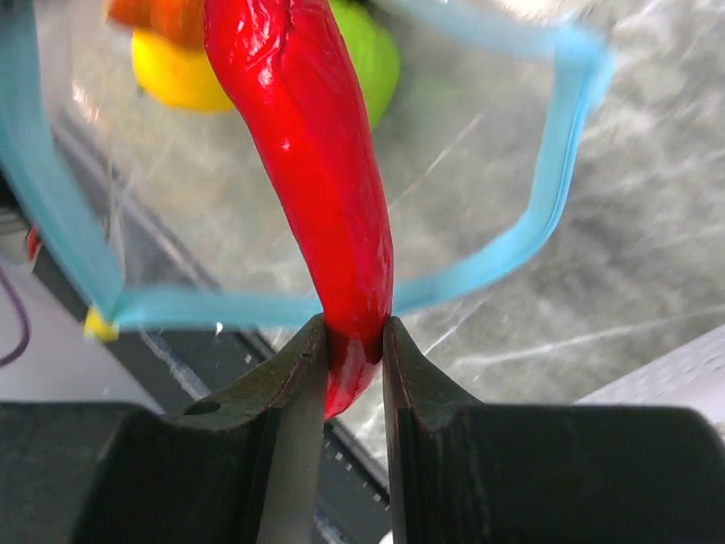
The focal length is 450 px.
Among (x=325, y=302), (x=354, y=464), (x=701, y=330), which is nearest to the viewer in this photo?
(x=325, y=302)

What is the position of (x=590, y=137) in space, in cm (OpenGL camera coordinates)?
(10.6, 6.4, -21.3)

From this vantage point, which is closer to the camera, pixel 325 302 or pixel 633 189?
pixel 325 302

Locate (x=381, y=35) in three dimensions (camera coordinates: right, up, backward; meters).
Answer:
(0.004, 0.100, -0.190)

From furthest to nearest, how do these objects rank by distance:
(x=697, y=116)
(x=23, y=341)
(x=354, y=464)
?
(x=23, y=341) > (x=354, y=464) > (x=697, y=116)

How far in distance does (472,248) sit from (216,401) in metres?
0.197

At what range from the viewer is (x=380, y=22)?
9.15 inches

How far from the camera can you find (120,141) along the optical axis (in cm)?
32.2

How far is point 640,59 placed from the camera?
19.7 centimetres

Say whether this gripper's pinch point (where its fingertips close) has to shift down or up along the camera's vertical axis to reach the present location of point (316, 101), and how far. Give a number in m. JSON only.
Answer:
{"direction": "up", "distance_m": 0.056}

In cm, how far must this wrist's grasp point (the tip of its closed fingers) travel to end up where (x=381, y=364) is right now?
1.6

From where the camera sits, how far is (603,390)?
24.5cm

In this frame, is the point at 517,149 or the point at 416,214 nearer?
the point at 517,149

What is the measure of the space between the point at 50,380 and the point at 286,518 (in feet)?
1.613

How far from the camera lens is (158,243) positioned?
34.0cm

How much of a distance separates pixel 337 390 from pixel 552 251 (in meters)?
0.149

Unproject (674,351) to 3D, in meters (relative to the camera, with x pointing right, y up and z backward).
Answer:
(0.154, -0.042, -0.224)

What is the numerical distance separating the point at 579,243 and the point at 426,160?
0.092 metres

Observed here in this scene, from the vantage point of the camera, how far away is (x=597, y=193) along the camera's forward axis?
22.0cm

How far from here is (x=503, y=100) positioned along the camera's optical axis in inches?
8.76

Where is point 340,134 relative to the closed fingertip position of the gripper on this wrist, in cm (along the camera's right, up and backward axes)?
(-0.2, 5.0, 4.6)

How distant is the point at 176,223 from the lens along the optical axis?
0.327 m

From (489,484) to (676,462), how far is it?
0.013 meters

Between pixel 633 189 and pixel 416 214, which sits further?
pixel 416 214

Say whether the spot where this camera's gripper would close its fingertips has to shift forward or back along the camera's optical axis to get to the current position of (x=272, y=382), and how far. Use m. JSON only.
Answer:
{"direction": "back", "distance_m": 0.062}

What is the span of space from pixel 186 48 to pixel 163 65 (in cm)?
3.2

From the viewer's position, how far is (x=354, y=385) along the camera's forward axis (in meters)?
0.146
